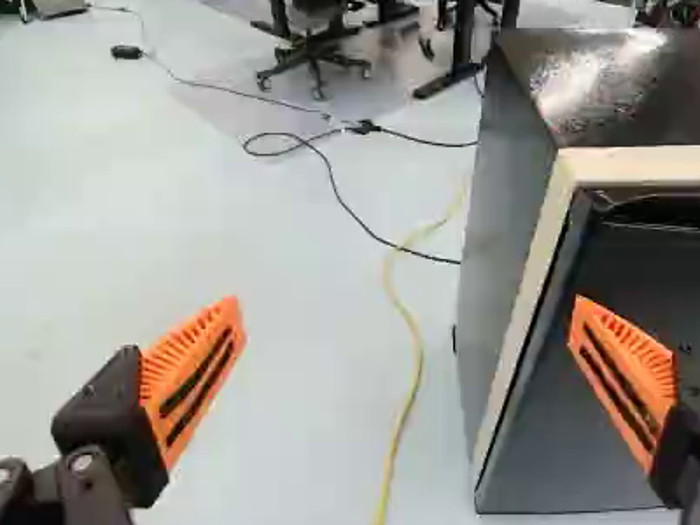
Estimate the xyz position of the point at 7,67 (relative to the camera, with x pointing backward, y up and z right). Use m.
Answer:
(-2.769, 1.231, -2.128)

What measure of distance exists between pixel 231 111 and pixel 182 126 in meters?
0.25

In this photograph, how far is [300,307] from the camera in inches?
49.46

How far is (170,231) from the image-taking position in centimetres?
154.2

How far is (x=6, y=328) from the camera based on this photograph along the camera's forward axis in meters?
1.30

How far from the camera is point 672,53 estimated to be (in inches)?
18.55

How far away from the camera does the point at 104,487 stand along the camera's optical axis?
11.3 cm

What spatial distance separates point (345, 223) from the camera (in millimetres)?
1499

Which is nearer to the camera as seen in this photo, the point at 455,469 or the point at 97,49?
the point at 455,469

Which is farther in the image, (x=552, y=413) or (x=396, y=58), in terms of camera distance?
(x=396, y=58)

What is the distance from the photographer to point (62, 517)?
111mm

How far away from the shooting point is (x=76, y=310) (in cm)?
133.0

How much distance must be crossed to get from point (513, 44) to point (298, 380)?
2.933 ft

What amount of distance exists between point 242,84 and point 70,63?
1.22 m

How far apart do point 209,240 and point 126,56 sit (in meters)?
2.02

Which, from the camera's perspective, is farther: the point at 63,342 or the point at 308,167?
the point at 308,167

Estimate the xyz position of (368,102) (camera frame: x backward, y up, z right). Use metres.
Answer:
(-2.157, 0.854, 0.097)
